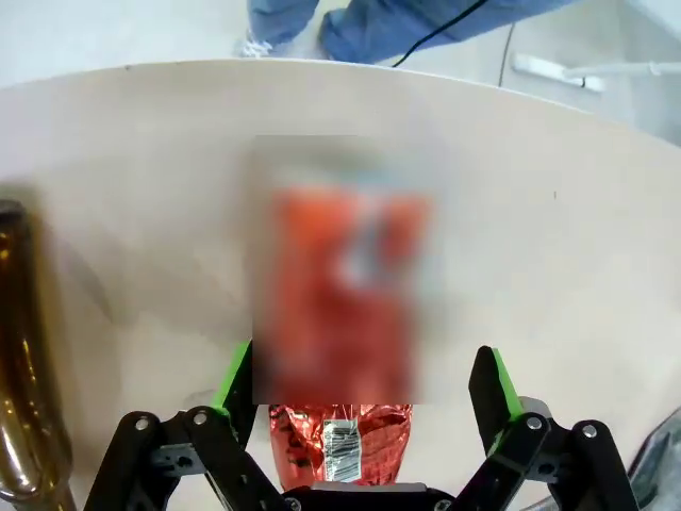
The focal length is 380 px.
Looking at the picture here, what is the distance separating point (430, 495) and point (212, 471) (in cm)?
5.2

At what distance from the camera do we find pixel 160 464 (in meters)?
0.087

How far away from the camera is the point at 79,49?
2.035 ft

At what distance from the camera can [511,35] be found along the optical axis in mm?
844

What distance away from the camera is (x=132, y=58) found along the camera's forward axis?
67.0cm

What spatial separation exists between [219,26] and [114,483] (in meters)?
0.918

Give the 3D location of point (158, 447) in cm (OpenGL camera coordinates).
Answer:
(-5.0, -4.5, -8.5)

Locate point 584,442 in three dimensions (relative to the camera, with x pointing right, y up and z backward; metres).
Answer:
(0.063, -0.045, -0.083)

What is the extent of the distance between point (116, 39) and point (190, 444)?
3.091 feet

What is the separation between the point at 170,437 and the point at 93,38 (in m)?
0.965

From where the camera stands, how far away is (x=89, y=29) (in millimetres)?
615

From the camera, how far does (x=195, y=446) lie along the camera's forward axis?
8.4cm

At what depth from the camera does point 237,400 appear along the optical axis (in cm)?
11.2

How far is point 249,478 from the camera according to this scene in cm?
7.8

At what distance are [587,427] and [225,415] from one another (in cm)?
10.2

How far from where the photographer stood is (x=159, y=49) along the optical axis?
68.4cm

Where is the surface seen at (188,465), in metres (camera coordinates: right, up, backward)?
(-0.044, -0.053, -0.091)
